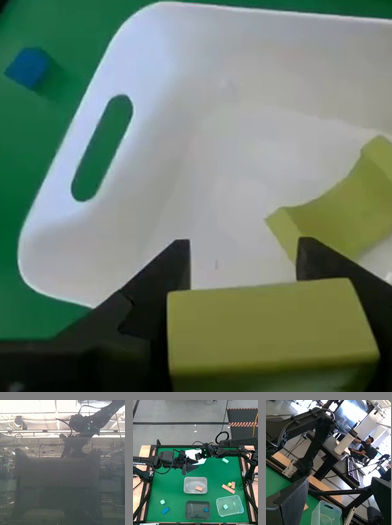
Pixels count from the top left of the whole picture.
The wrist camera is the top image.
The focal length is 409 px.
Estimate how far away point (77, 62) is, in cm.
32.0
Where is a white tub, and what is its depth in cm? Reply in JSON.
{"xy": [170, 96], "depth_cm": 21.3}
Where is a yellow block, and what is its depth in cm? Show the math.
Pixel: (262, 323)
Edge pixels: (168, 351), (376, 342)
Apparent size = √((376 - 168)² + (351 - 342)²) = 208 px
True size ≈ 3.2 cm
Depth = focal length × true size / apparent size = 409 × 3.2 / 208 = 6.3 cm
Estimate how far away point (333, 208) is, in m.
0.17
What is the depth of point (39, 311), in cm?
26.5
